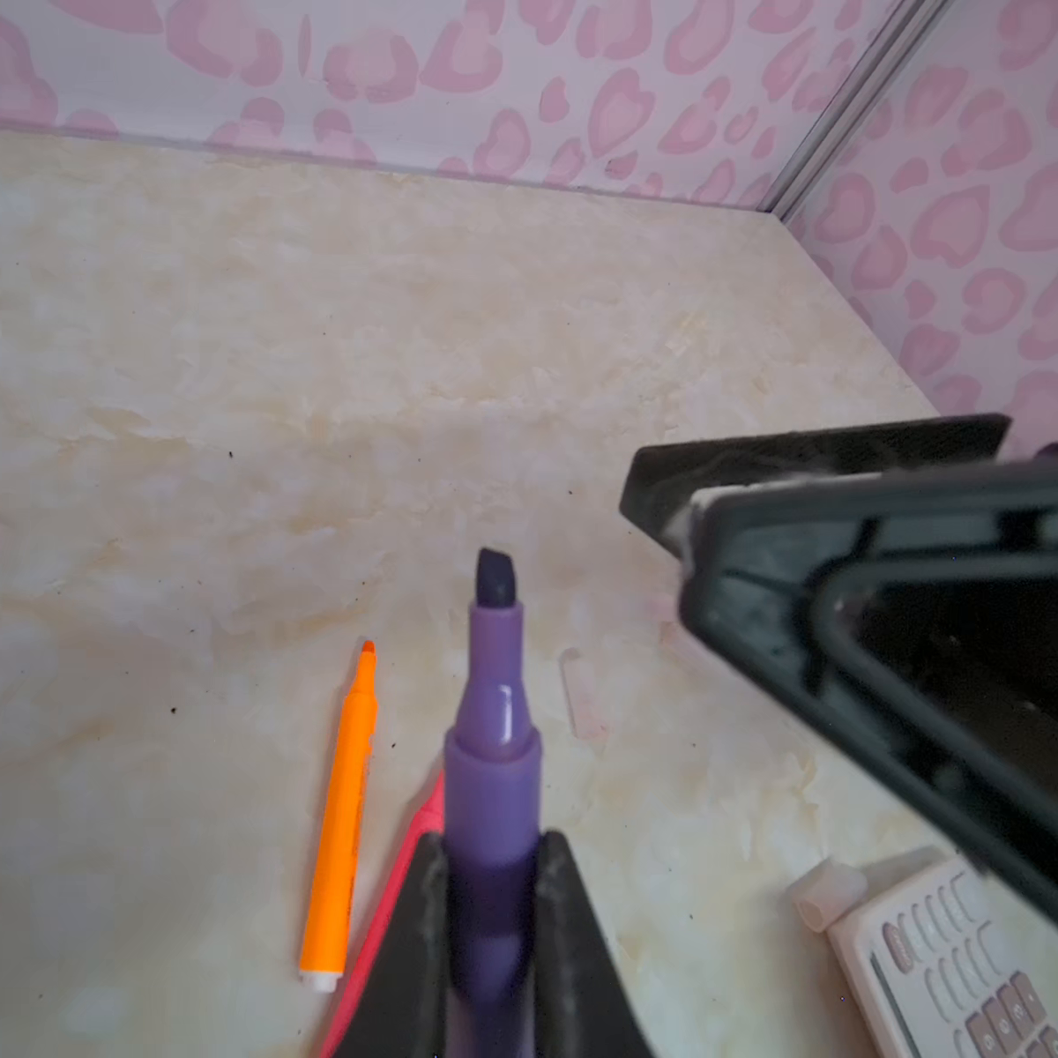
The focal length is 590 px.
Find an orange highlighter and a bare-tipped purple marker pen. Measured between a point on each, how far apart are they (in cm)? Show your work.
Orange highlighter: pixel (342, 817), depth: about 23.0 cm
Bare-tipped purple marker pen: pixel (483, 861), depth: about 6.8 cm
Gap across the image: about 8.9 cm
Depth gap = 23.0 - 6.8 = 16.2 cm
Distance = sqrt(gap across the image^2 + depth gap^2) = sqrt(8.9^2 + 16.2^2) = 18.5 cm
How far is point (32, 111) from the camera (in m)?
0.399
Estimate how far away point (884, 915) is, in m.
0.278
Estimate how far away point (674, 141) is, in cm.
63.2
